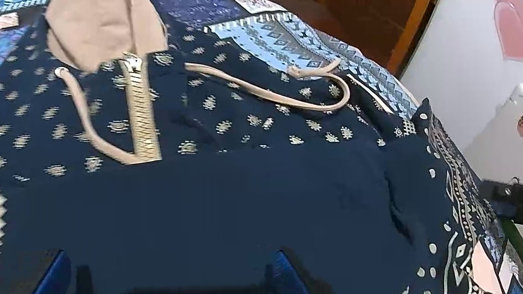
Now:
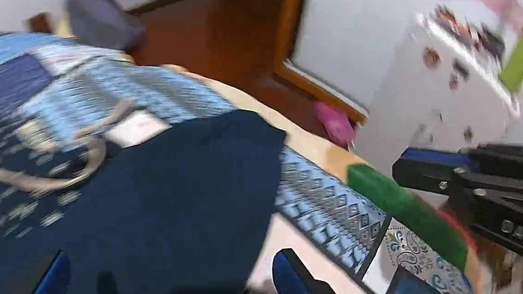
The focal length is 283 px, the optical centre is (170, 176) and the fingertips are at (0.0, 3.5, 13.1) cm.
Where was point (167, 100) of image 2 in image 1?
[370, 76]
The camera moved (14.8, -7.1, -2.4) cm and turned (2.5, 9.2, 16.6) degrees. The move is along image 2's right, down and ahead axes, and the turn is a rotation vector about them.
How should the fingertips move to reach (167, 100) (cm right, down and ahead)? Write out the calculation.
In image 1: (370, 76)
Lens distortion: too large to triangulate
Depth by eye ≈ 30.7 cm
Right of the camera ≈ -0.3 cm
Down from the camera ≈ -8.5 cm
From the fingertips = (right, down, depth) - fingertips = (-0.3, -8.5, 30.7) - (0.0, 3.5, 13.1) = (-0.3, -12.0, 17.6) cm
If I closed now, would that point be between the fingertips? no
